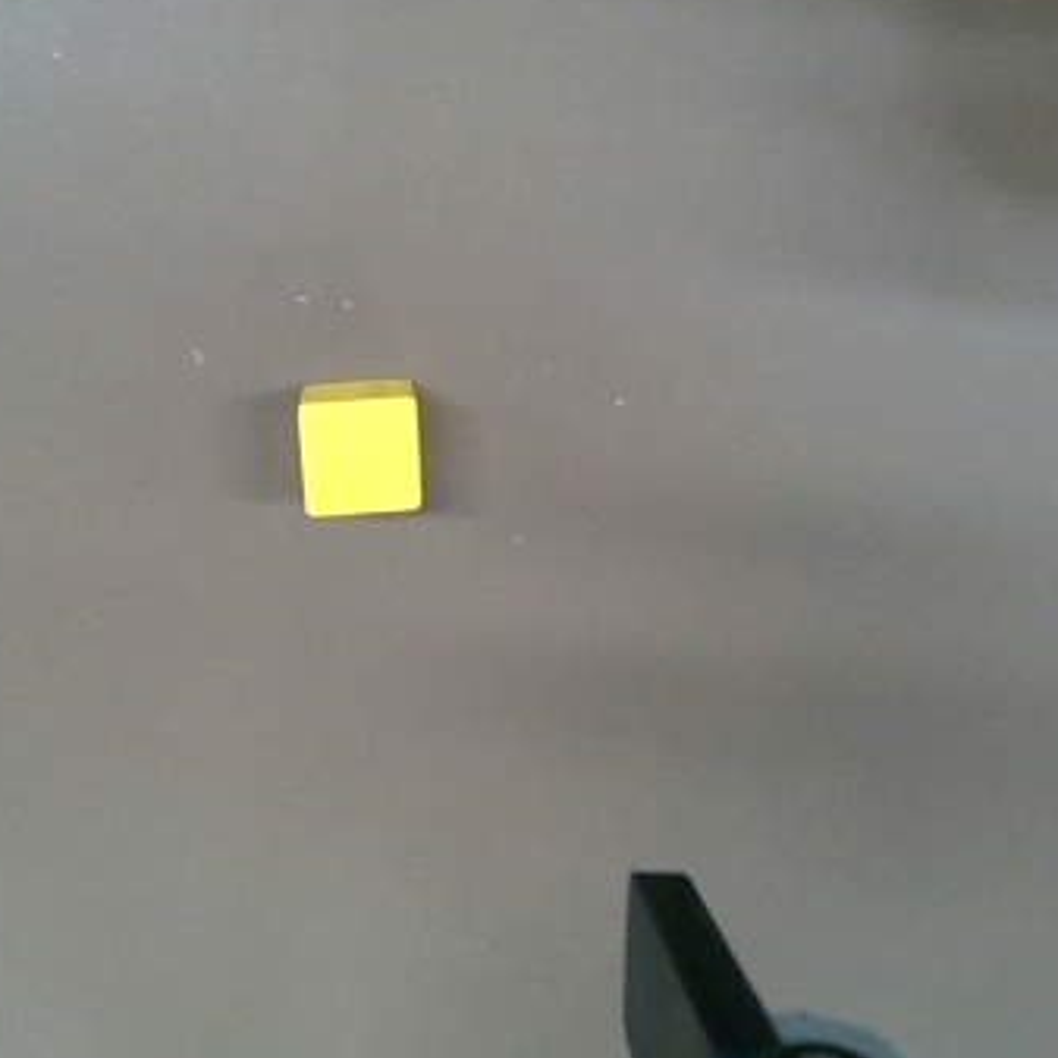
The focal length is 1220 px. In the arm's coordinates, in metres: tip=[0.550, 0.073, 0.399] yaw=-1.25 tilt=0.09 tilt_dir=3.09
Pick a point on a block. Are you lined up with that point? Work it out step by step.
Block: at (356, 453)
Going straight down, the gripper lands at: (355, 436)
Offset right in the picture ≈ 0.001 m
Offset up in the picture ≈ -0.008 m
Picture right, in the arm's axes = (cos(yaw), sin(yaw)) = (cos(-1.25), sin(-1.25)) = (0.315, -0.949)
Picture up, in the arm's axes = (-sin(yaw), cos(yaw)) = (0.949, 0.315)
Move = offset right × picture right + offset up × picture up = 0.001 × (0.315, -0.949) + (-0.008) × (0.949, 0.315) = (-0.007, -0.003) m
New position = tip + move = (0.550, 0.073) + (-0.007, -0.003) = (0.543, 0.070) m
Length of the move = √((-0.007)² + (-0.003)²) = 0.008 m
Lined up (within 0.02 m)? 0.008 < 0.02, so yes
